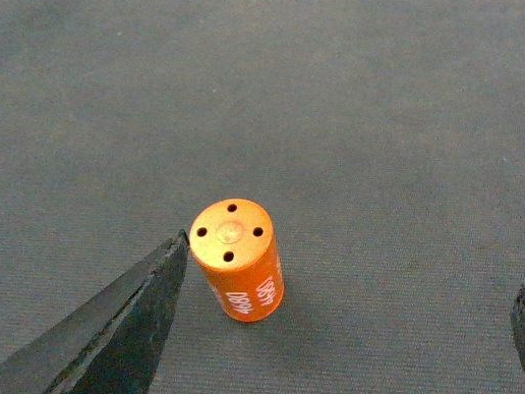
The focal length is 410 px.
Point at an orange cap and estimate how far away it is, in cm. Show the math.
Location: (232, 240)
Opposite edges: (202, 269), (276, 251)
Size in pixels = sqrt((276 - 202)**2 + (269 - 251)**2) = 76 px
True size ~ 4.1 cm
Distance from the camera = focal length * true size / size in pixels = 410 * 4.1 / 76 = 22.1 cm
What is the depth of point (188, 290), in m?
0.285
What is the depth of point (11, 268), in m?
0.300
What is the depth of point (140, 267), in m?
0.088
